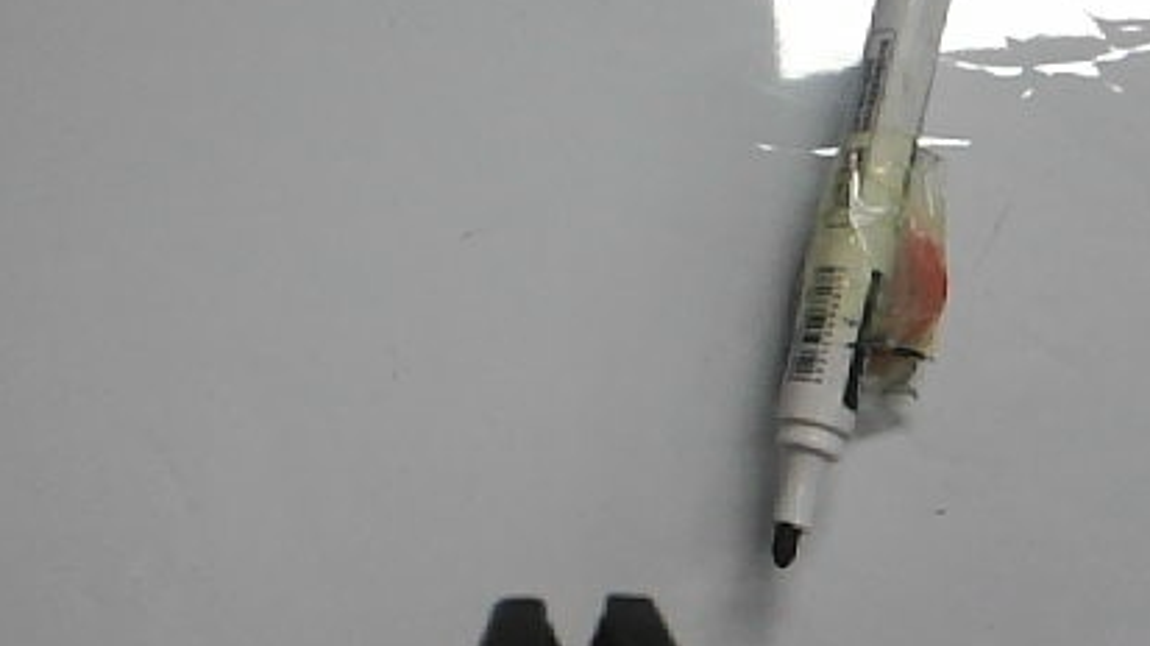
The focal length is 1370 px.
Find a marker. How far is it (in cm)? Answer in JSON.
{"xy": [853, 249], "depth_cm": 26.4}
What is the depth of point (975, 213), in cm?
29.4
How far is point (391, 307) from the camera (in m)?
0.296
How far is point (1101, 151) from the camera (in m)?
0.296
